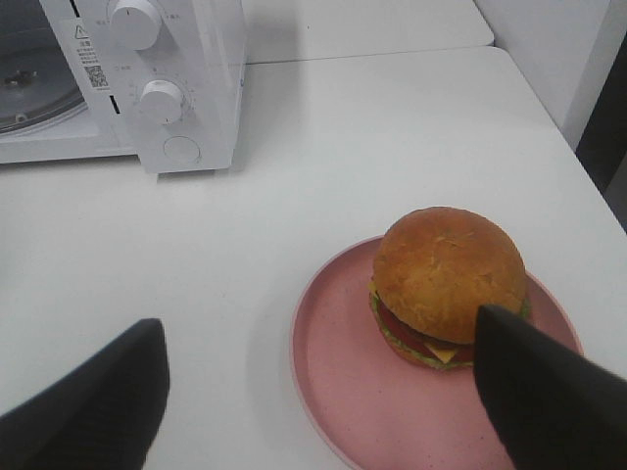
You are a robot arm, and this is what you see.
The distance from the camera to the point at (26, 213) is 504 mm.
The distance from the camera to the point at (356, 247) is 418 mm.
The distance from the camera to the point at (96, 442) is 83 mm.
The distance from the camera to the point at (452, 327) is 312 mm.
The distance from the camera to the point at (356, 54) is 697 mm.
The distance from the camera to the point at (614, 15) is 454 mm.
